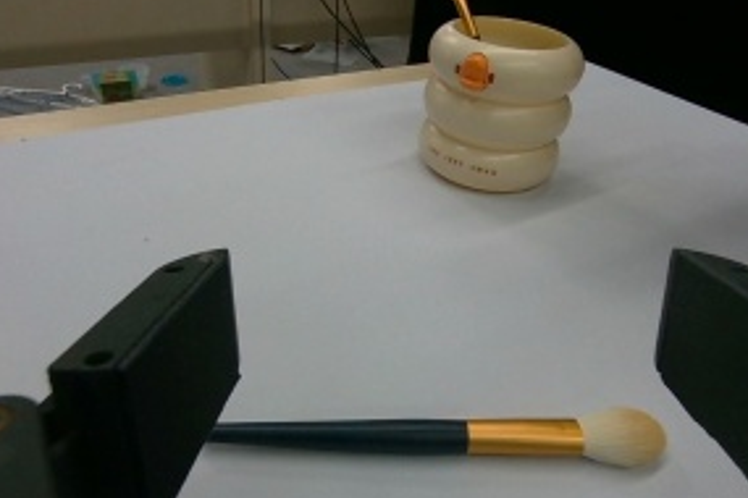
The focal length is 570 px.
The width across the cup works out to 10 centimeters.
Straight-line distance, the gold-banded makeup brush at <615, 436> to the cup at <507, 74>: 22 centimeters.
Checking the cup against the gold-banded makeup brush at <615, 436>, the one with less depth is the gold-banded makeup brush.
